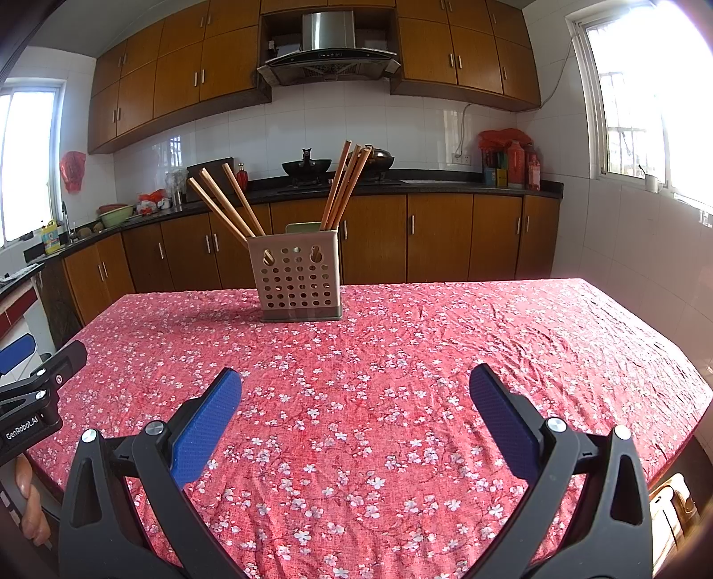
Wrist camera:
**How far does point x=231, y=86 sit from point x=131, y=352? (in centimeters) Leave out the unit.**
170.4

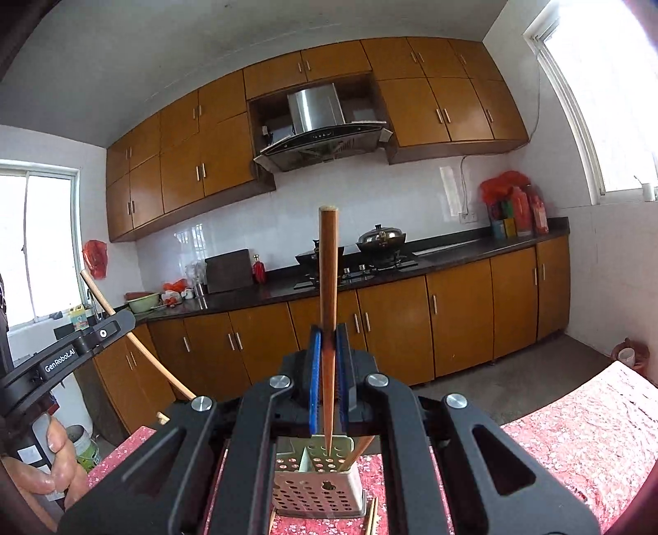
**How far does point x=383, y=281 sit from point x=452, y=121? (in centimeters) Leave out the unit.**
117.1

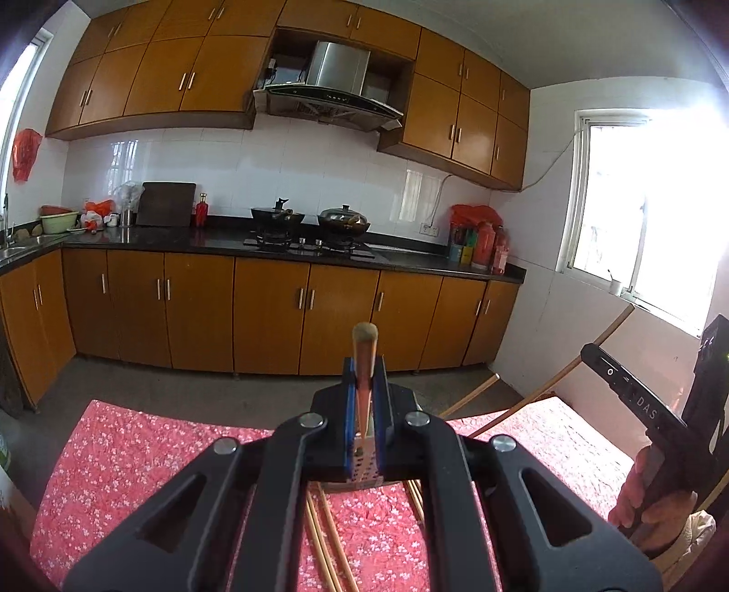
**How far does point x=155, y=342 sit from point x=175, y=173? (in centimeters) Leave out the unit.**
108.9

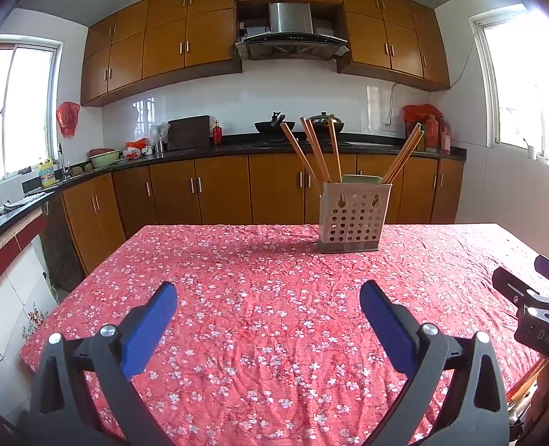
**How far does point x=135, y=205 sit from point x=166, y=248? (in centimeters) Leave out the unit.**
141.0

